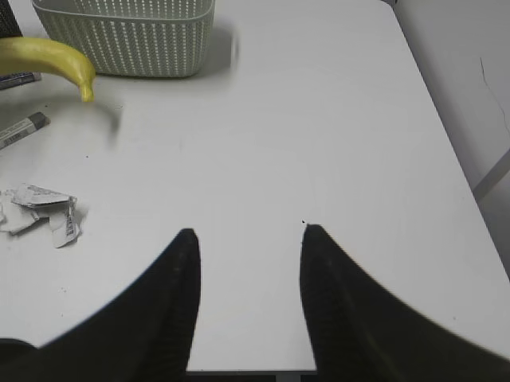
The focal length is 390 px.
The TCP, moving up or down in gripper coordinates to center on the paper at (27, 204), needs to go 10.1 centimeters down.
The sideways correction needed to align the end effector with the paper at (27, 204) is 20.3 centimeters left.
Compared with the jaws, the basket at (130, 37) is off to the left.
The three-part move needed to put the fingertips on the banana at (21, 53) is 22.5 centimeters left, 2.2 centimeters up and 31.6 centimeters forward.
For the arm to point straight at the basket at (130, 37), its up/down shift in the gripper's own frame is 3.1 centimeters up.
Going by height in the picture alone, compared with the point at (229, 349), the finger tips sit higher.
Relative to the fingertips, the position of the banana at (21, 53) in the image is higher.
